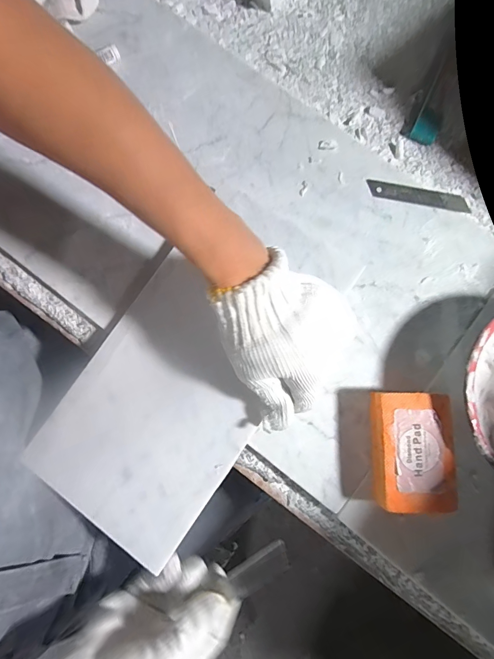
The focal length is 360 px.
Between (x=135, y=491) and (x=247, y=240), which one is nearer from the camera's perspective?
(x=247, y=240)

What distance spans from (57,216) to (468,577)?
491 millimetres

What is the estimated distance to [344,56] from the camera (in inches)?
15.59

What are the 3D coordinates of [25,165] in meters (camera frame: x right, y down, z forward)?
(-0.218, -0.161, 0.354)

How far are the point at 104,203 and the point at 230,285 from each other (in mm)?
198

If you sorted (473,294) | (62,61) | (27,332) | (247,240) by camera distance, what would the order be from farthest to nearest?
(27,332)
(473,294)
(247,240)
(62,61)

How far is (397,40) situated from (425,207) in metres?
0.21

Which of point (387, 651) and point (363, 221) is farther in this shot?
point (387, 651)

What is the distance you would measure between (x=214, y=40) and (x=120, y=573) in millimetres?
551

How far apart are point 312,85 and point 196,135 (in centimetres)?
14.3

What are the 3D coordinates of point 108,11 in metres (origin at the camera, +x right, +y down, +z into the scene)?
(-0.148, -0.341, 0.385)

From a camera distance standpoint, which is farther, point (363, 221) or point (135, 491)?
point (363, 221)

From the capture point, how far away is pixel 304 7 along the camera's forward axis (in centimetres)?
40.5

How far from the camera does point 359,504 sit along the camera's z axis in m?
0.31

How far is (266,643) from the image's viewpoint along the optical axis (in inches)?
38.88

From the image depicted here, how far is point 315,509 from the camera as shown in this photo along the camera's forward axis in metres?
0.32

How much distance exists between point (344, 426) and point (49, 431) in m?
0.26

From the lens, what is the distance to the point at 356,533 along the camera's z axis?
1.041 feet

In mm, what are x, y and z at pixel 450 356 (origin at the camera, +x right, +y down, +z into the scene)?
(191, 25, 335)

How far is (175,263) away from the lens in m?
0.32

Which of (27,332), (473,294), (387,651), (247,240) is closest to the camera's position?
(247,240)

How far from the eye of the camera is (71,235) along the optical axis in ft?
1.12

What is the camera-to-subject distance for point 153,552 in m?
0.29
